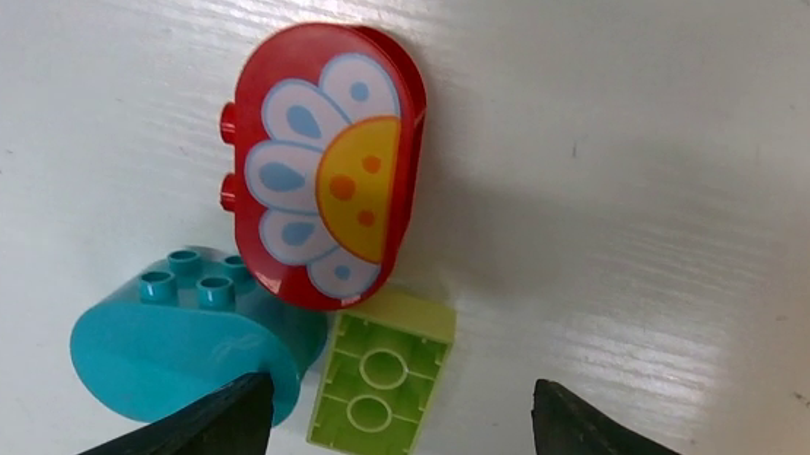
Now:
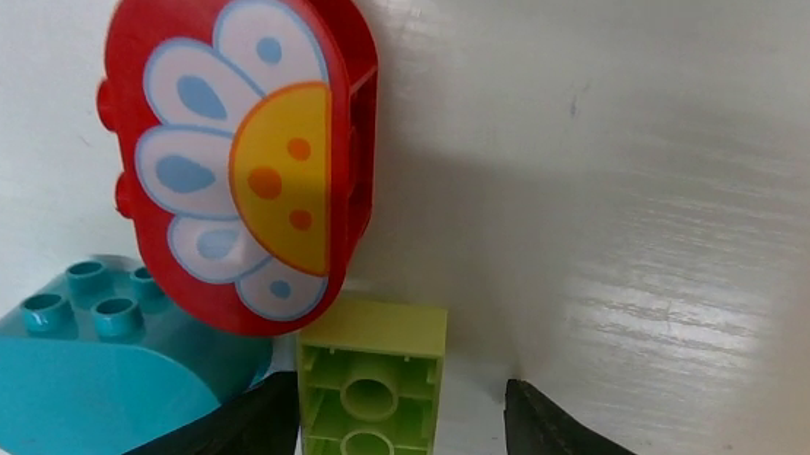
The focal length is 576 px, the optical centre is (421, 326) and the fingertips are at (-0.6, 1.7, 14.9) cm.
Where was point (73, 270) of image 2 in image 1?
[174, 256]
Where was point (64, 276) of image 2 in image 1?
[166, 260]
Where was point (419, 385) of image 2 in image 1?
[425, 365]
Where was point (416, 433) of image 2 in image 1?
[413, 406]
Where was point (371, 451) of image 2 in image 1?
[371, 415]
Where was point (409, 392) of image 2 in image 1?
[414, 370]
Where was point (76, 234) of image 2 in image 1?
[170, 227]
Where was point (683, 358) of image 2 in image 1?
[655, 360]
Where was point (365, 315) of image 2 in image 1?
[396, 301]
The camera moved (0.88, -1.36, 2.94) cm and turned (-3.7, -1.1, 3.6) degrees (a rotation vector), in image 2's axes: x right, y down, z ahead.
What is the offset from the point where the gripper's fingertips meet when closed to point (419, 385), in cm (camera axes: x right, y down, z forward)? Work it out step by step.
In image 1: (425, 365)
Lens distortion: small
Without the rotation = (425, 365) rotated by (3.7, 1.1, -3.6) degrees = (437, 327)
Shift in y = 327 - 385 = -58 px
Pixels from centre = 327 - 326 = 1 px
Depth = (focal length * move down - pixels from centre * move ahead) / shift = (576 * (-1.36) - 1 * 2.94) / (-58) = (-783.36 - 2.94) / (-58) = -786.3 / (-58) = 13.6 cm
Right of the camera = (x - centre x) * depth / focal length = (419 - 421) * 13.6 / 576 = 0.0 cm
Down from the camera = (y - centre y) * depth / focal length = (385 - 326) * 13.6 / 576 = 1.4 cm
From the fingertips = (right, down, depth) - fingertips = (0.0, 1.4, 13.6) - (-0.6, 1.7, 14.9) = (0.6, -0.3, -1.3) cm
If I closed now, would that point be between the fingertips? maybe
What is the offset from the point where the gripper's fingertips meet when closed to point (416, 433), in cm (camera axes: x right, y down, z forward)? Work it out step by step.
In image 1: (413, 406)
Lens distortion: small
Without the rotation = (413, 406) rotated by (3.7, 1.1, -3.6) degrees = (428, 368)
Shift in y = 368 - 433 = -65 px
Pixels from centre = 368 - 326 = 42 px
Depth = (focal length * move down - pixels from centre * move ahead) / shift = (576 * (-1.36) - 42 * 2.94) / (-65) = (-783.36 - 123.48) / (-65) = -906.84 / (-65) = 14.0 cm
Right of the camera = (x - centre x) * depth / focal length = (416 - 421) * 14.0 / 576 = -0.1 cm
Down from the camera = (y - centre y) * depth / focal length = (433 - 326) * 14.0 / 576 = 2.6 cm
From the fingertips = (right, down, depth) - fingertips = (-0.1, 2.6, 14.0) - (-0.6, 1.7, 14.9) = (0.5, 0.9, -0.9) cm
If I closed now, would that point be between the fingertips? yes
